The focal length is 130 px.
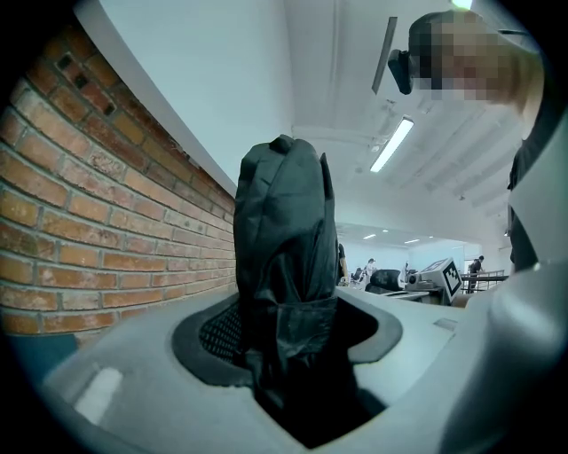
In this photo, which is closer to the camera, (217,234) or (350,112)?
(217,234)

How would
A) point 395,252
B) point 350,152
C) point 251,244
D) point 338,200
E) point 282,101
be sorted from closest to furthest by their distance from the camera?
point 251,244 < point 282,101 < point 350,152 < point 338,200 < point 395,252

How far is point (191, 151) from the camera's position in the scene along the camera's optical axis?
37.4 cm

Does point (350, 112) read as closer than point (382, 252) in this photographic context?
Yes

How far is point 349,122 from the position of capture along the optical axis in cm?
171.5

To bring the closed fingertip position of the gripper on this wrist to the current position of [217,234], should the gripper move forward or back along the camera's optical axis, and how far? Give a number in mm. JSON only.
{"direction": "forward", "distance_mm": 610}

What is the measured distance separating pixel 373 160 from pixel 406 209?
74.52 inches

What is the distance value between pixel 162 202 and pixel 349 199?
3309 millimetres

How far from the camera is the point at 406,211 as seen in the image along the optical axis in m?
2.696

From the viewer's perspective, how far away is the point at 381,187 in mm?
2937

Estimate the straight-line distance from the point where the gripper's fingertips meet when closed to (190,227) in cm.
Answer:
57.9

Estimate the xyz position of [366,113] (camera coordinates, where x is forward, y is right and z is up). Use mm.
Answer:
(1455, 1195, 1635)

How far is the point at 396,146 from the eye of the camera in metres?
1.462

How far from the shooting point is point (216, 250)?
0.725 m

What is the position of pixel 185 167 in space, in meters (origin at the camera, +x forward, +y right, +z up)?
(0.427, -0.389, 0.223)

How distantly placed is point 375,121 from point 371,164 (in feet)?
2.539

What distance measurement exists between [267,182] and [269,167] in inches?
0.51

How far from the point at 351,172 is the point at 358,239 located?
276.2cm

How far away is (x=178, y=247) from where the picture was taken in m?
0.454

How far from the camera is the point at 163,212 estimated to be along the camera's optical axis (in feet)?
1.221

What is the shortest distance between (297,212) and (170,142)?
55.0 cm

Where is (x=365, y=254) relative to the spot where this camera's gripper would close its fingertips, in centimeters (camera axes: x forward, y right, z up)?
(406.8, 276.9, -101.2)

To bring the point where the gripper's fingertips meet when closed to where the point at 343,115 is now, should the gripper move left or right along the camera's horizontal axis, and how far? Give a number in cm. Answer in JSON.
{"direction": "right", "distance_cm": 89.3}

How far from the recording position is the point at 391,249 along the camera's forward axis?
398.5cm

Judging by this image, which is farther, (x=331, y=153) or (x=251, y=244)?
(x=331, y=153)

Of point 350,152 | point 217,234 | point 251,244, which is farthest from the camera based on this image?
point 350,152

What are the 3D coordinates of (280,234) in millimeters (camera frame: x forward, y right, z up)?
(82, -3, -6)
